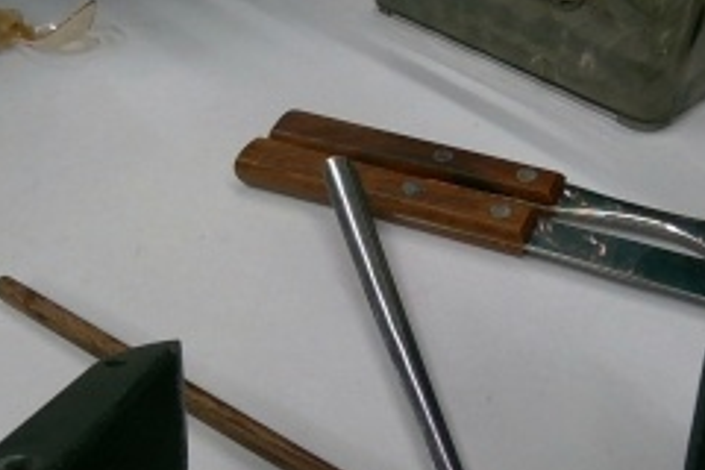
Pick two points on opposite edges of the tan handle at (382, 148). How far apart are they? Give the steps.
Physical size: about 9.4 cm
Edge pixels: (279, 123), (559, 191)
Size in pixels = sqrt((559 - 279)^2 + (191 - 123)^2) = 288 px
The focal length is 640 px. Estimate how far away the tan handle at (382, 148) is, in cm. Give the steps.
Depth = focal length * physical size / size in pixels = 640 * 9.4 / 288 = 20.9 cm
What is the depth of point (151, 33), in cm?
29.4
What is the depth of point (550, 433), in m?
0.144
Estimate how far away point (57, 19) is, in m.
0.315
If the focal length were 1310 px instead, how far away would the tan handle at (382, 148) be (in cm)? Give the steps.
Depth = focal length * physical size / size in pixels = 1310 * 9.4 / 288 = 42.8 cm
